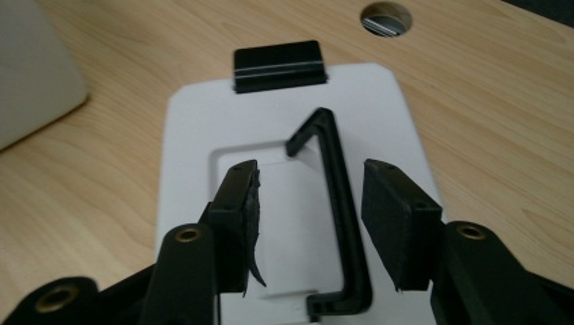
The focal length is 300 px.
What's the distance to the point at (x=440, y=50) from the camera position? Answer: Roughly 26.3 centimetres.
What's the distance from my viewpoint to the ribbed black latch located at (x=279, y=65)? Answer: Close to 21.4 centimetres.
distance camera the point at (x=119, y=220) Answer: The point at (x=119, y=220) sits about 20.9 centimetres away.
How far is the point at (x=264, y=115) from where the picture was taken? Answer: The point at (x=264, y=115) sits about 21.1 centimetres away.
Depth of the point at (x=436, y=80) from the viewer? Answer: It's roughly 24.9 centimetres from the lens.
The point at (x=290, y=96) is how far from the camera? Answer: It's about 21.7 centimetres away.
